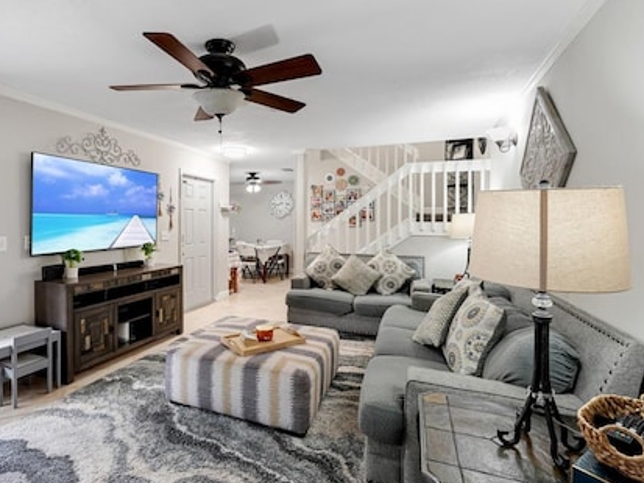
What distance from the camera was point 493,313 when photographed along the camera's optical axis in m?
2.33

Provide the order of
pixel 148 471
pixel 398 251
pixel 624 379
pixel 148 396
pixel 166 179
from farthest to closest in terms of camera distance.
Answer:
pixel 398 251, pixel 166 179, pixel 148 396, pixel 148 471, pixel 624 379

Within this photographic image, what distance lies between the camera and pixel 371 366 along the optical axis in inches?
96.9

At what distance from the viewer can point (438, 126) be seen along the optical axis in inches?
179

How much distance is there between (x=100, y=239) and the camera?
364 cm

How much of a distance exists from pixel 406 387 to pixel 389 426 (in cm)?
19

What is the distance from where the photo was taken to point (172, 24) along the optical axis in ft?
6.27

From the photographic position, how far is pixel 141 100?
3.08m

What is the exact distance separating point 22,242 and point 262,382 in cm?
238

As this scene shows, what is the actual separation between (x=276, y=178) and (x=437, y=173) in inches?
180

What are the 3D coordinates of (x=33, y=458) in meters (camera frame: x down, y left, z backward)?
(1.19, 1.57, -1.91)

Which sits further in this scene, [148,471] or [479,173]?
[479,173]

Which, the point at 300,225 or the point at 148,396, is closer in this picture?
the point at 148,396

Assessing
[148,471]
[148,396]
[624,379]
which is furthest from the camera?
[148,396]

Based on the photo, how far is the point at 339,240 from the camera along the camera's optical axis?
6051 millimetres

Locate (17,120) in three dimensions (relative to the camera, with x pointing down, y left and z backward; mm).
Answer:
(-1011, 2545, -2808)

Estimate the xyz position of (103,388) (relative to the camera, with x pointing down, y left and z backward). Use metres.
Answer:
(1.14, 1.69, -2.78)

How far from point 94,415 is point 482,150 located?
19.4 feet

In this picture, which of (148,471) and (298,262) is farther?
(298,262)

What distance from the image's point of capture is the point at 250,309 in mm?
5721

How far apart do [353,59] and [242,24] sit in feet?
2.84

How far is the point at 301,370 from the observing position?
2414mm

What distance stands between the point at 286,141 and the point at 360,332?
2562mm
